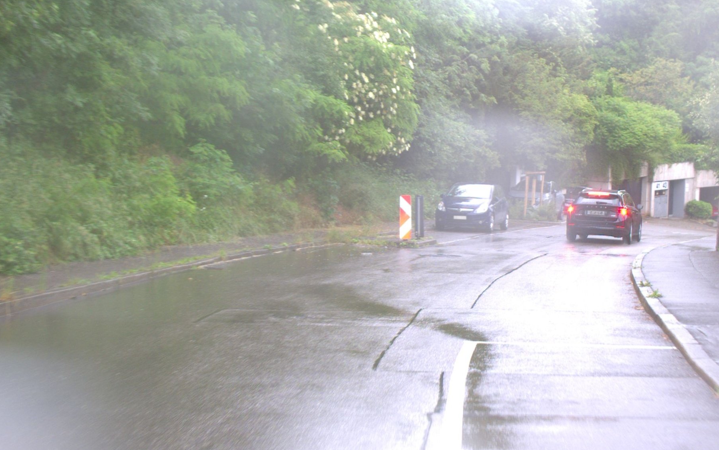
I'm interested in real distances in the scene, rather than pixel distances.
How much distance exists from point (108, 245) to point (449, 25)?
76.2ft

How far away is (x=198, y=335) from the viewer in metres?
13.4

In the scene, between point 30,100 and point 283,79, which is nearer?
point 30,100

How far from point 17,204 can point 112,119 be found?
491cm

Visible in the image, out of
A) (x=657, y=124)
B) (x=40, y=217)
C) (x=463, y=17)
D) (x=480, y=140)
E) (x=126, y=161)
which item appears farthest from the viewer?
(x=657, y=124)

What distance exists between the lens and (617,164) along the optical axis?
71.2 meters

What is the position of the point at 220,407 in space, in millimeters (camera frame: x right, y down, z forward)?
(-939, 1224, 9289)

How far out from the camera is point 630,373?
440 inches

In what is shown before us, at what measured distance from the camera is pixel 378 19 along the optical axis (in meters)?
36.2

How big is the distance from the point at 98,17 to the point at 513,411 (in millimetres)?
17133

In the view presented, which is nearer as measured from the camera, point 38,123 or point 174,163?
point 38,123

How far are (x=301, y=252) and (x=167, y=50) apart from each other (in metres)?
7.05

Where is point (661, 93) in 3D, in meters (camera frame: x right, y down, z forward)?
(17.41, -7.51, 79.02)

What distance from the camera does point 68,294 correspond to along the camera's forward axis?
1699 centimetres

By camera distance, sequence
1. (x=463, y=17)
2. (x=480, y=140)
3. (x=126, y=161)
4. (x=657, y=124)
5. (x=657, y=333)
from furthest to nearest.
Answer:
(x=657, y=124) > (x=480, y=140) > (x=463, y=17) > (x=126, y=161) > (x=657, y=333)

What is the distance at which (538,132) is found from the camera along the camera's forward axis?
54881 millimetres

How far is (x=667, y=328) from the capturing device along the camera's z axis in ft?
47.4

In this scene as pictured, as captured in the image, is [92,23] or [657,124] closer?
[92,23]

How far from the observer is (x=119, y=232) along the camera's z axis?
2220 centimetres

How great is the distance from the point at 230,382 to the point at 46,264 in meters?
9.68

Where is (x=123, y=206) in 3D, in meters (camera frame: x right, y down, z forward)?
(-4.06, -0.32, 23.58)

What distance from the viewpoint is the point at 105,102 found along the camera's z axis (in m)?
24.3

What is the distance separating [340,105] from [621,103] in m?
42.4
